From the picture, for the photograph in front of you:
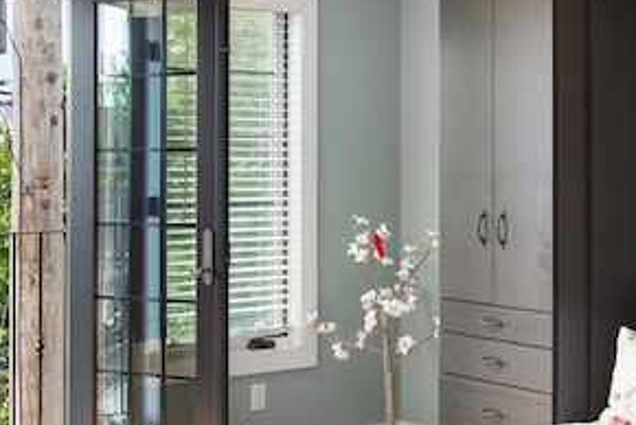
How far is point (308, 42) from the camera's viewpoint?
588 centimetres

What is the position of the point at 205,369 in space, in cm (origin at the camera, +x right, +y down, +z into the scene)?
(-45, 62, 500)

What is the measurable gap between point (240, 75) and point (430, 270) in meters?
1.31

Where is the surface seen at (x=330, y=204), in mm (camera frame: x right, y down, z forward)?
(55, -36, 6007)

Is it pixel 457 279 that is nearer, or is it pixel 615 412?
pixel 615 412

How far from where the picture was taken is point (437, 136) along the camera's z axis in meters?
6.08

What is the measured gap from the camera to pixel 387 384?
5.68 metres

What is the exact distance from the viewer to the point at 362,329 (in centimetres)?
614

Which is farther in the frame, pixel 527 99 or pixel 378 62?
pixel 378 62

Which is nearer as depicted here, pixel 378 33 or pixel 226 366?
pixel 226 366

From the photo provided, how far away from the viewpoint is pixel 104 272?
512 centimetres

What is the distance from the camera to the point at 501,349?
5.15 meters

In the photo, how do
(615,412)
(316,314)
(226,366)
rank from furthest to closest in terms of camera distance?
(316,314) → (226,366) → (615,412)

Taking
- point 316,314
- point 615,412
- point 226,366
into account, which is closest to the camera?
point 615,412

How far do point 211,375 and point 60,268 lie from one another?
1156 mm

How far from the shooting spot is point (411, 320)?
616 centimetres

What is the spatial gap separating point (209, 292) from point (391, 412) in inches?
44.7

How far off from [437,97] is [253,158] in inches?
37.6

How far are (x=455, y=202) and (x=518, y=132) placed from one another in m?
0.45

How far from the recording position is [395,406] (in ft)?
20.6

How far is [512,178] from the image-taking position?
200 inches

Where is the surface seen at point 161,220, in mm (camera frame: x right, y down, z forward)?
(-630, 31, 5065)

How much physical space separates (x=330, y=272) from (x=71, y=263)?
1.39 metres
